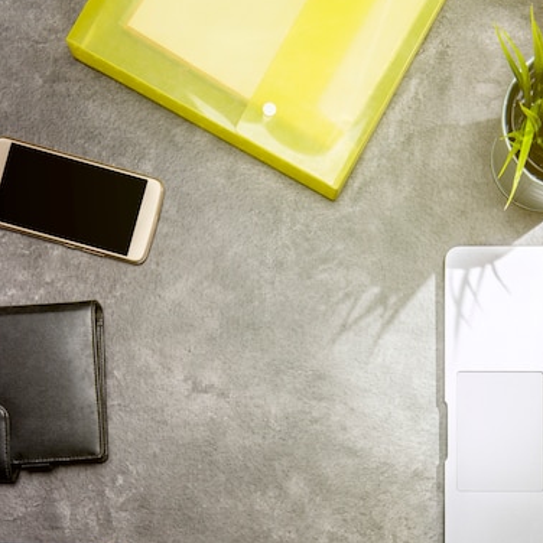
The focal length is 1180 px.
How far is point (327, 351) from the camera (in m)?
1.074
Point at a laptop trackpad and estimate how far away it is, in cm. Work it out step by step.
Location: (500, 431)
Opposite edges: (500, 373), (500, 490)
Size in pixels = 490 - 373 = 117 px
Real size ~ 10.3 cm
Distance = focal length * real size / size in pixels = 1180 * 10.3 / 117 = 103.9 cm
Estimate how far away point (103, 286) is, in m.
1.079
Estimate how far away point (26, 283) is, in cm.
108.3
